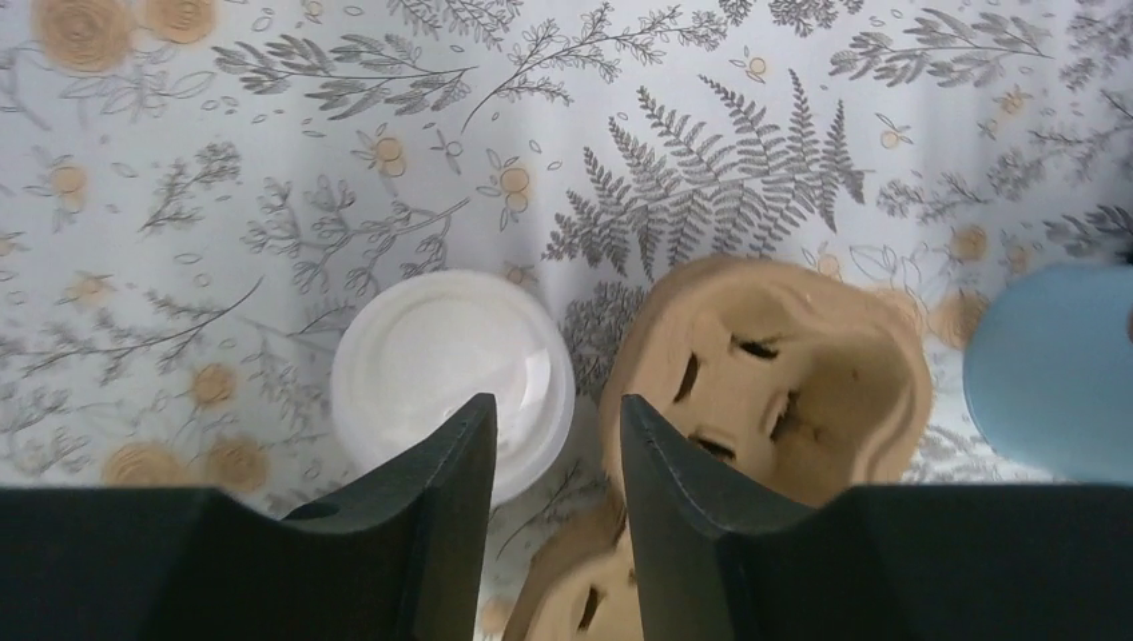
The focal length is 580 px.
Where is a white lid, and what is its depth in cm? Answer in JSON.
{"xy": [448, 374], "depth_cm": 22.9}
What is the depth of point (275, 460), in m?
0.266
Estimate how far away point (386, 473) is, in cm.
9.2
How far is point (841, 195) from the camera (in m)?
0.274
